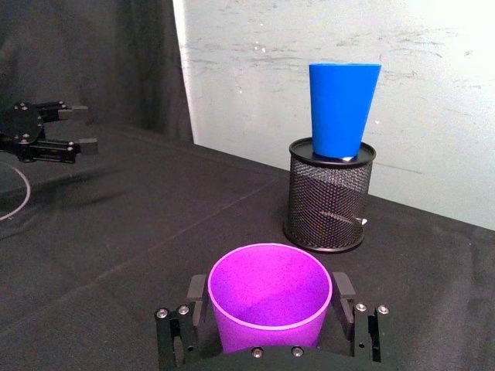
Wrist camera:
How long is the blue cup at <343, 88> in actual size?
A. 2 inches
B. 3 inches

B

Do you know how wide the blue cup at <343, 88> is?
A. 1 inch
B. 2 inches

B

Please tell me the depth of the blue cup at <343, 88> as seen from the camera.
A. 20 inches
B. 10 inches

B

